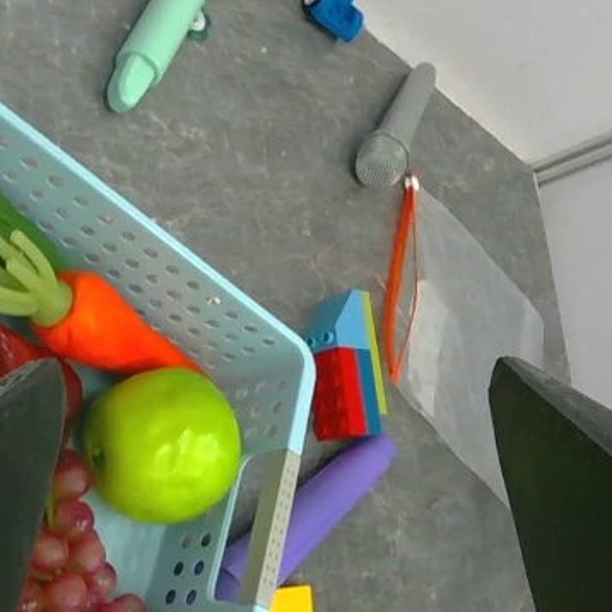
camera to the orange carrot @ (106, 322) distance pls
35.2cm

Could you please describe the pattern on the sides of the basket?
The sides of the basket have rows of small holes.

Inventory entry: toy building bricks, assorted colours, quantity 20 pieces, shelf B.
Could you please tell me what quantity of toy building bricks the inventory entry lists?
The inventory entry lists 20 pieces.

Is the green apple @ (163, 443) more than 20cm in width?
no

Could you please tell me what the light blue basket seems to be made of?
The light blue basket seems to be made of plastic.

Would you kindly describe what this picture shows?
A light blue basket of toy-like fruit and vegetables sits on a grey surface, with colourful toy bricks, a clear pouch with an orange edge and several markers or similar cylindrical items around it, and dark gripper fingers at the sides.

